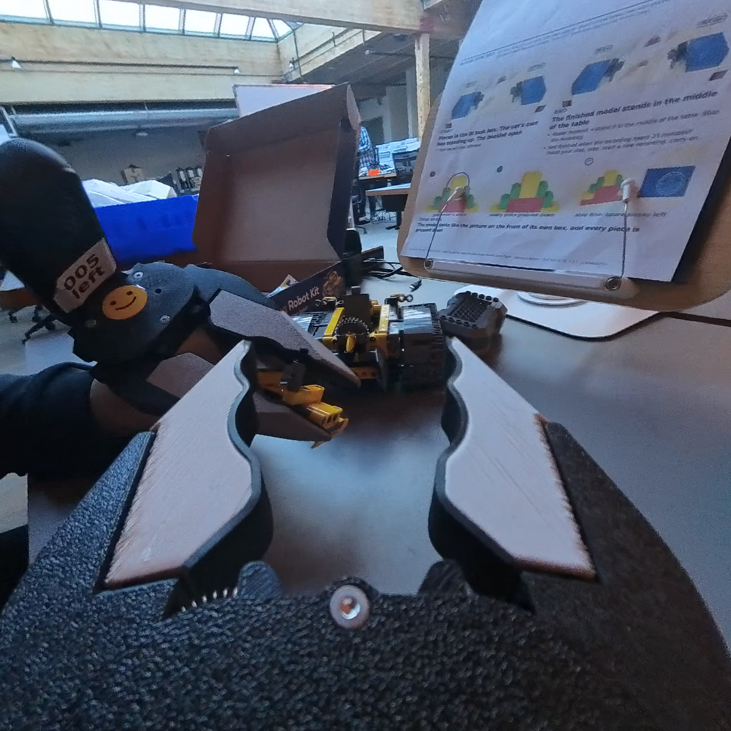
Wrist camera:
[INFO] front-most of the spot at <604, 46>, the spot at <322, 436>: spot at <322, 436>
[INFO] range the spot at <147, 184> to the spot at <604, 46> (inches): 62
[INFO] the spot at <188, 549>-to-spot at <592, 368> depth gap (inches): 11
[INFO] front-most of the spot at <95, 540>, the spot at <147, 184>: spot at <95, 540>
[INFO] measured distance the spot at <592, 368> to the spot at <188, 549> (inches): 14
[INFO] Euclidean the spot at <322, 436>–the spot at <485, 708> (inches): 6
